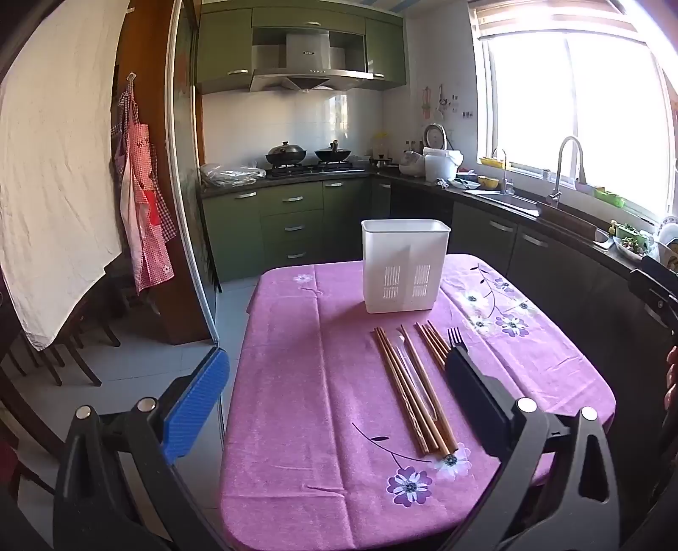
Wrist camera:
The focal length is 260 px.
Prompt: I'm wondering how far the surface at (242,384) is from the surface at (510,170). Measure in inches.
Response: 70.3 inches

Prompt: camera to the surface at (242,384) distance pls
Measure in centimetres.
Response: 33.0 centimetres

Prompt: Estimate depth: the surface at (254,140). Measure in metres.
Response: 1.941 metres

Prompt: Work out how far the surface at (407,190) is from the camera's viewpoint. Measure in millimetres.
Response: 1548 millimetres

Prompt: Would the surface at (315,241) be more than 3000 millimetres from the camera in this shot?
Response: no

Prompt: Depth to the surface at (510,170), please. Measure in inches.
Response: 50.9 inches

